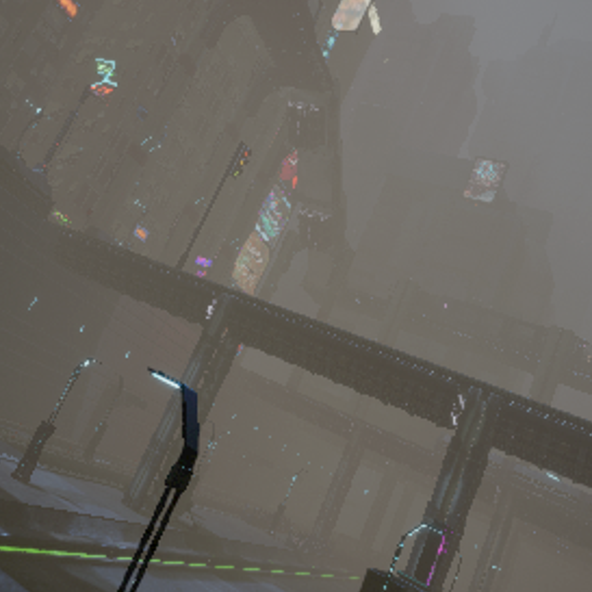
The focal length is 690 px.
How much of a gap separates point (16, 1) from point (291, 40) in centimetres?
2427

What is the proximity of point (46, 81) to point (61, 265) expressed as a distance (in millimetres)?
18123

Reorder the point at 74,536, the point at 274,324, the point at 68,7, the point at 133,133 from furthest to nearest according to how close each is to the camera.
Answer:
1. the point at 133,133
2. the point at 68,7
3. the point at 274,324
4. the point at 74,536

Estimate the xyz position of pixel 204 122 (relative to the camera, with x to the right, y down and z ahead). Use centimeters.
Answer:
(-1002, -1884, 7213)

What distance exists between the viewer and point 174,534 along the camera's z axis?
3669 cm

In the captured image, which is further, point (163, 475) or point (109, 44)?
point (109, 44)

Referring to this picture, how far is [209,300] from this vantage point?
38065 mm

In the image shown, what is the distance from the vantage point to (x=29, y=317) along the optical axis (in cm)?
4273

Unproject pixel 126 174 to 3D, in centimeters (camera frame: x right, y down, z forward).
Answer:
(-1359, -978, 5298)

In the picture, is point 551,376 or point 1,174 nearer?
point 1,174

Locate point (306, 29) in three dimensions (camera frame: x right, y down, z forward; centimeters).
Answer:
(73, -2346, 5891)

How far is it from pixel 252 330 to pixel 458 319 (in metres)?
50.5

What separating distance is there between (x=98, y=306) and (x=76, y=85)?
2297 cm

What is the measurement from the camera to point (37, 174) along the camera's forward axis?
40502 mm

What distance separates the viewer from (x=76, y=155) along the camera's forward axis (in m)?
57.8

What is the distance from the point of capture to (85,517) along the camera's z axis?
28953mm

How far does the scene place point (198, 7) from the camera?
62733 millimetres

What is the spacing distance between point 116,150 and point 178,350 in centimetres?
1841

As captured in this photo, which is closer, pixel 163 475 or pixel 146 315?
pixel 163 475

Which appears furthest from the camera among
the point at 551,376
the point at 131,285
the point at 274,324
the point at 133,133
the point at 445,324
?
the point at 445,324

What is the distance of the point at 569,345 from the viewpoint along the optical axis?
7717 cm

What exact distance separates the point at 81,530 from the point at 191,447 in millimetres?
23197

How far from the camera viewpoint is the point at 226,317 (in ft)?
124
